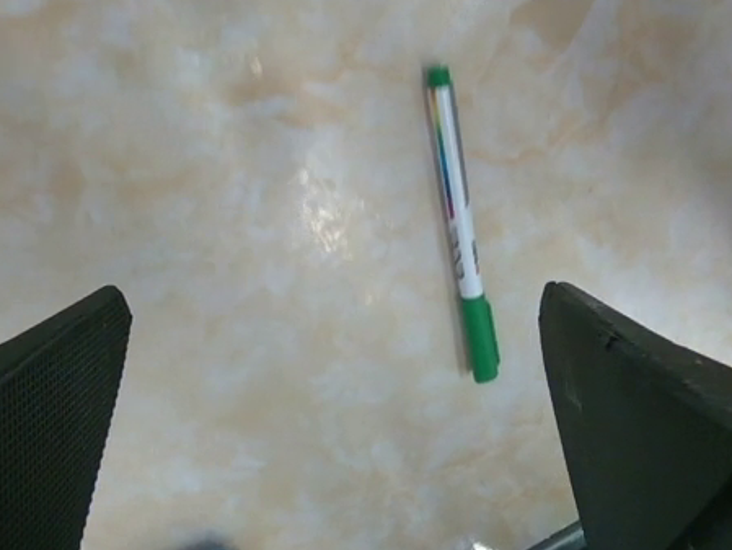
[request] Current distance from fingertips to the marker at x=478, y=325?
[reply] The separation between the fingertips and the marker at x=478, y=325 measures 7.1 in.
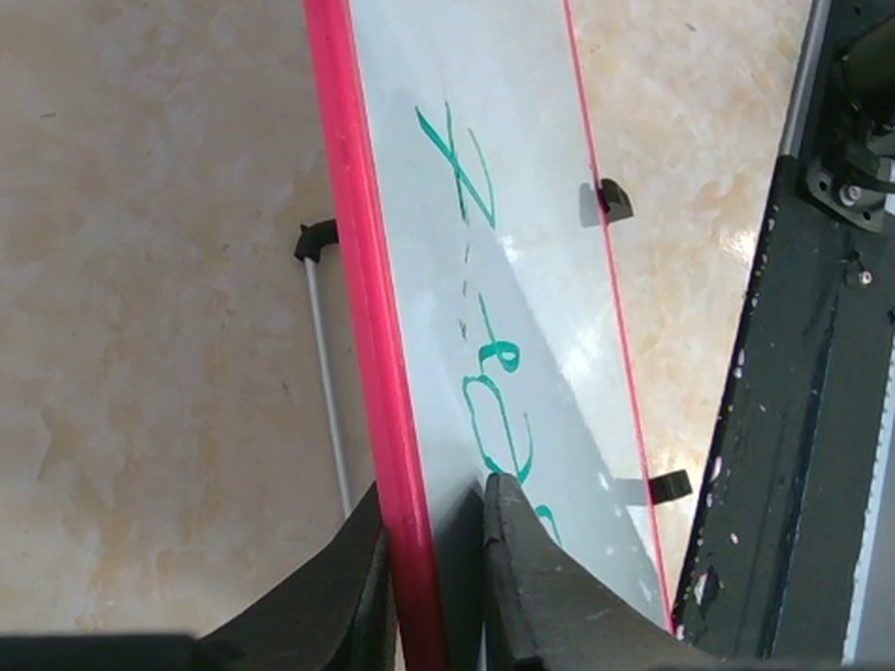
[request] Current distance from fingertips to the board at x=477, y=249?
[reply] The separation between the fingertips and the board at x=477, y=249 measures 2.3 in.
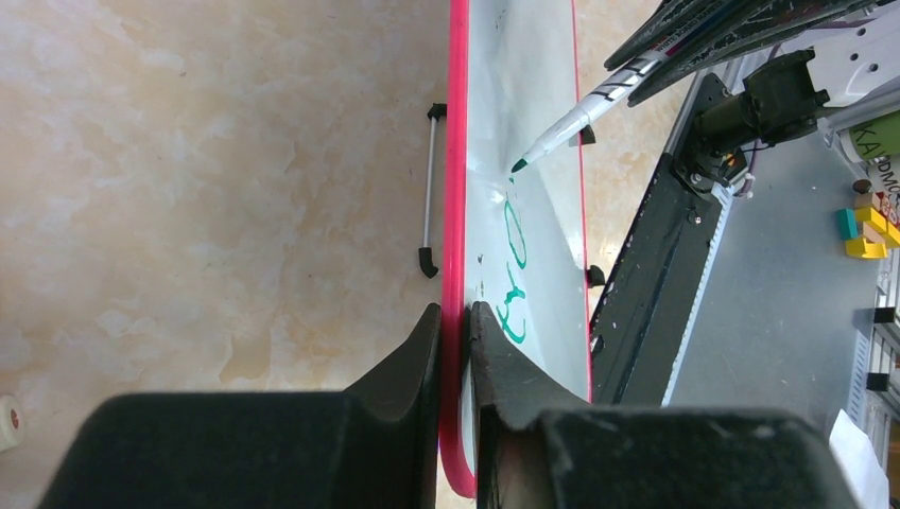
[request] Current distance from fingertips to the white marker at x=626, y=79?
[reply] The separation between the fingertips and the white marker at x=626, y=79 measures 4.4 in.
